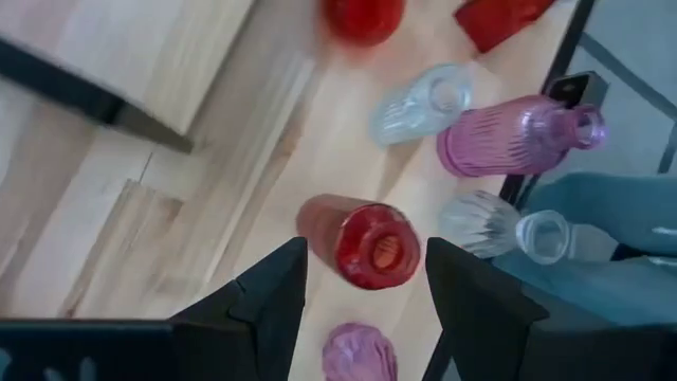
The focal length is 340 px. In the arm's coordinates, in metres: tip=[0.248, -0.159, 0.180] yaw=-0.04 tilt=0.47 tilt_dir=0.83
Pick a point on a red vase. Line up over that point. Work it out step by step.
Red vase: at (360, 242)
Where the gripper would land: (284, 216)
Error right in the image: about 0.023 m
Error up in the image: about -0.007 m
Image right, in the arm's axes = (cos(yaw), sin(yaw)) = (cos(-0.04), sin(-0.04)) = (0.999, -0.040)
Image up, in the arm's axes = (-sin(yaw), cos(yaw)) = (0.040, 0.999)
Move = error right * image right + error up * image up = 0.023 * (0.999, -0.040) + (-0.007) * (0.040, 0.999) = (0.023, -0.008) m
Target = tip + move = (0.248, -0.159) + (0.023, -0.008) = (0.271, -0.167) m
Length of the move = sqrt(0.023^2 + (-0.008)^2) = 0.024 m
Lined up before the move (within 0.02 m)? 0.024 >= 0.02, so no
